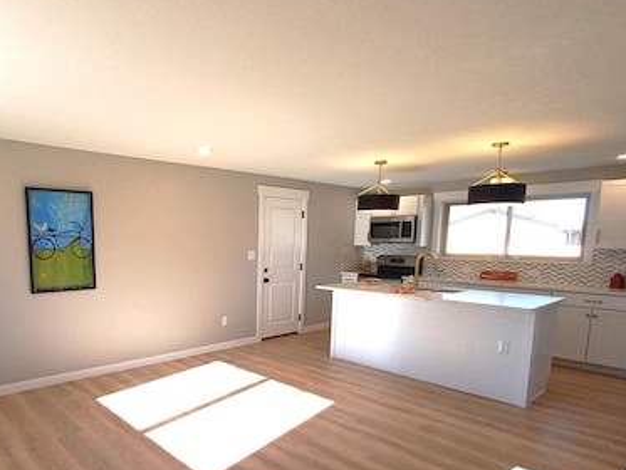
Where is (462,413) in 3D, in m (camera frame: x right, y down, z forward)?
(1.21, 1.53, 3.68)

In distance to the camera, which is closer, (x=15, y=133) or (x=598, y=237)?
(x=15, y=133)

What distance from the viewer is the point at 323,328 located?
6.86 m

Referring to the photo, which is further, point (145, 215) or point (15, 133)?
point (145, 215)

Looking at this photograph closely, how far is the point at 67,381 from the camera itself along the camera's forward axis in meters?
3.65

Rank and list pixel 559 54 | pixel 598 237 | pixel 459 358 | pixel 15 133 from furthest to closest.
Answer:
pixel 598 237
pixel 459 358
pixel 15 133
pixel 559 54

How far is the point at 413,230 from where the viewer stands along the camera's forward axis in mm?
6726

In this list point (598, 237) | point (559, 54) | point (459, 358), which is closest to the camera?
point (559, 54)

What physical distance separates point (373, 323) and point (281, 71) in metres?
3.23

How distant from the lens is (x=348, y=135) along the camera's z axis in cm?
380

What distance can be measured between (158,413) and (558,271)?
17.1ft

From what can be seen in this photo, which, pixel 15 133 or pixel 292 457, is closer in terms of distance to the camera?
pixel 292 457

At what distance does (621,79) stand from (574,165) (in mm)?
3299

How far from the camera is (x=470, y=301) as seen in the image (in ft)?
13.8

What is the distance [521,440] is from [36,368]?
412 centimetres

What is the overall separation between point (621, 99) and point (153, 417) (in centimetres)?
381

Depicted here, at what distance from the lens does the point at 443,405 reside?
3832 millimetres

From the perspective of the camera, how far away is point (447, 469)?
8.89 ft

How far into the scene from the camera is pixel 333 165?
5238 millimetres

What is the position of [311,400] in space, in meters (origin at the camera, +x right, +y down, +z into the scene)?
(-0.03, 1.50, 3.69)

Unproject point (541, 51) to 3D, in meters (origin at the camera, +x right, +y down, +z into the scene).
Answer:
(0.99, -0.80, 2.35)

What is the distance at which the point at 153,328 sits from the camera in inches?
177

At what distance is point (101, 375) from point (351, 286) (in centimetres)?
307
